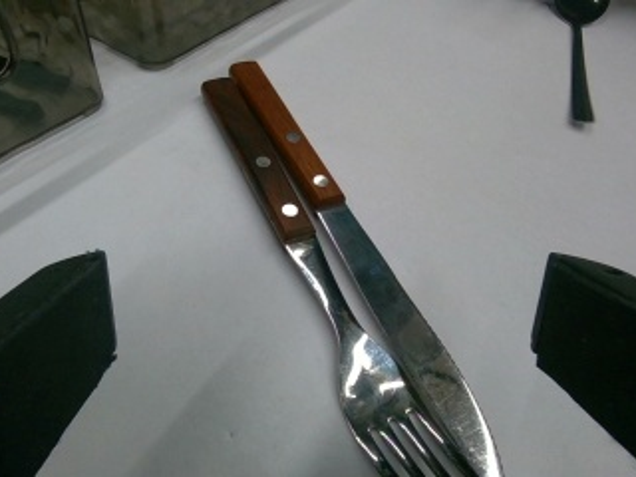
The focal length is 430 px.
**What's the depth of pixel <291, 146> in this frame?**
~0.178m.

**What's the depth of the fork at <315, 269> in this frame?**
~0.149m.

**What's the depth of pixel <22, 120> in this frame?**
~0.160m.

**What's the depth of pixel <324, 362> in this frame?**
~0.133m.

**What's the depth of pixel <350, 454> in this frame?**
~0.118m.

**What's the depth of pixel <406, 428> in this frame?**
~0.123m.

